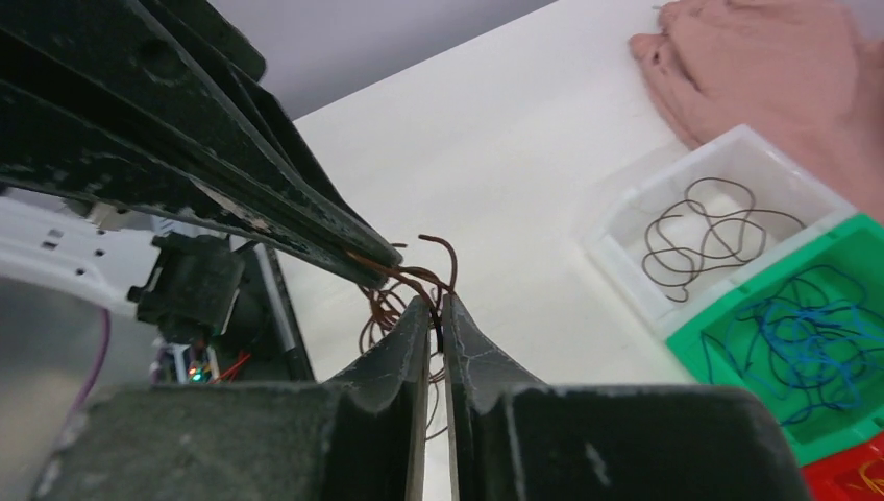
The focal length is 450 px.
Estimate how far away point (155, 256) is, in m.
0.36
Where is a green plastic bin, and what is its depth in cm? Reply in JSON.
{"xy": [849, 249], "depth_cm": 37.6}
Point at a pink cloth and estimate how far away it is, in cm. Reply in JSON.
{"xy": [768, 65], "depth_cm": 49.8}
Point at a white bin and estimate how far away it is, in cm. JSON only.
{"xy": [741, 159], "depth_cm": 43.0}
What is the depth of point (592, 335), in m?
0.43
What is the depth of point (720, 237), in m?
0.45
